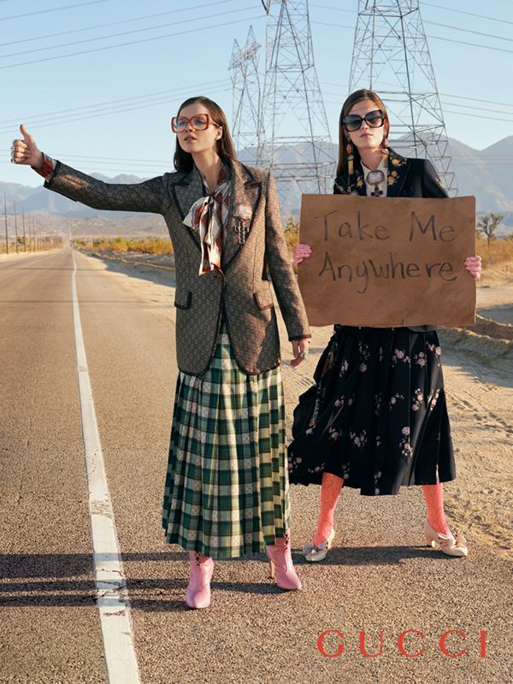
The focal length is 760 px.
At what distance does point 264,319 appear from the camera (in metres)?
3.13

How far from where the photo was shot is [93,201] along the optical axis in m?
3.15

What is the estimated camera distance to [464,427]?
6062mm

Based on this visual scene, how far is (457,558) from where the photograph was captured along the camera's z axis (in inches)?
141

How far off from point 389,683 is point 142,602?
1.08 metres

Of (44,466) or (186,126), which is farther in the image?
(44,466)

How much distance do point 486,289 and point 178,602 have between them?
17960 millimetres

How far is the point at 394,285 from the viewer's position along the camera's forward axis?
3.50 metres

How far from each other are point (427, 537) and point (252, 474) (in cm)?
114

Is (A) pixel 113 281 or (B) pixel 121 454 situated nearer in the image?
(B) pixel 121 454

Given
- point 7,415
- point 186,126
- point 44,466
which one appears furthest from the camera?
point 7,415

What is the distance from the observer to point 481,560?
3.53 metres

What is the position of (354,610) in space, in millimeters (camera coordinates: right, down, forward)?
(394, 1079, 3051)

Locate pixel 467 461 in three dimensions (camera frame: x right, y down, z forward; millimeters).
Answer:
(1429, 809, 5141)

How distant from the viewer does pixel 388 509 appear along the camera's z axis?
427cm

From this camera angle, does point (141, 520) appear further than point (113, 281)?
No

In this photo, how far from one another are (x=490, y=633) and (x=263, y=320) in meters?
1.49

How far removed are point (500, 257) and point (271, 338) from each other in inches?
1018

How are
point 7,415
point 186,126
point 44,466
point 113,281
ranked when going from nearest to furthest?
point 186,126, point 44,466, point 7,415, point 113,281

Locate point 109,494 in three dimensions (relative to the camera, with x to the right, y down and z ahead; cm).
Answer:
(-87, 91, 450)

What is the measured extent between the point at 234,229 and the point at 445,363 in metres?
6.81

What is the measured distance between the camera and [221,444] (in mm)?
3047

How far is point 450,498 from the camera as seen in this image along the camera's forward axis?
14.5 feet
